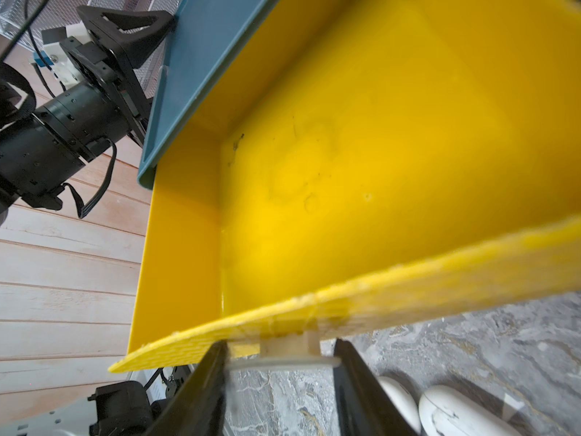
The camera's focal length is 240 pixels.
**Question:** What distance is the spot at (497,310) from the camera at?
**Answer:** 0.20 m

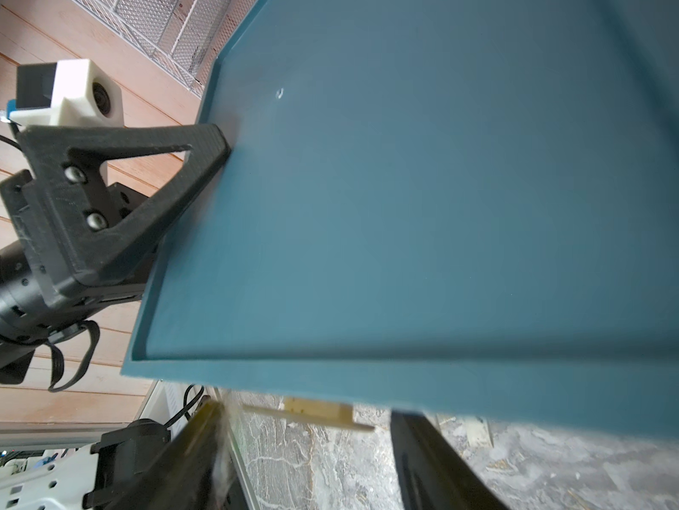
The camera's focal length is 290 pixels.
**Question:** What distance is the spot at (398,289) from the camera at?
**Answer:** 0.06 m

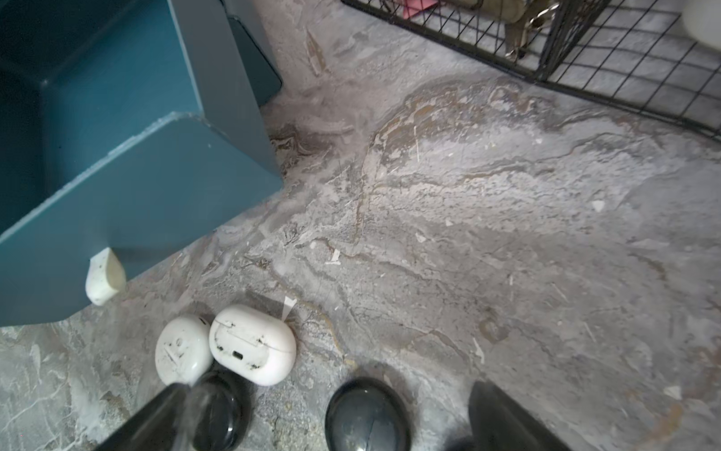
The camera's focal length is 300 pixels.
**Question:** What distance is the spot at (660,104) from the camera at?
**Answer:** 0.18 m

